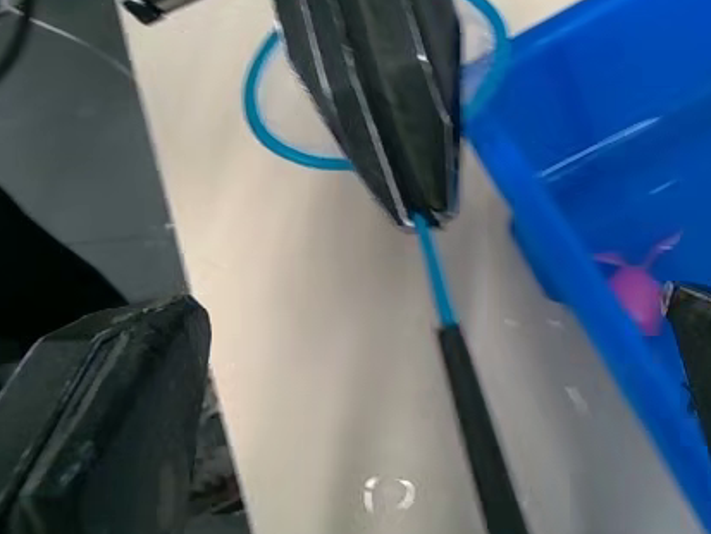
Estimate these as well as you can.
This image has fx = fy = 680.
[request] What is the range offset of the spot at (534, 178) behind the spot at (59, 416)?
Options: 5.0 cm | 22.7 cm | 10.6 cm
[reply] 10.6 cm
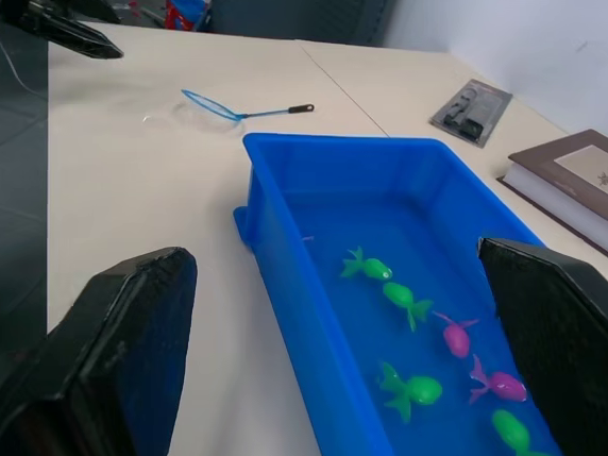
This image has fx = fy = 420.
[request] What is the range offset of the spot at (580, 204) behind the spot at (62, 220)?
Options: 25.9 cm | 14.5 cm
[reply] 14.5 cm
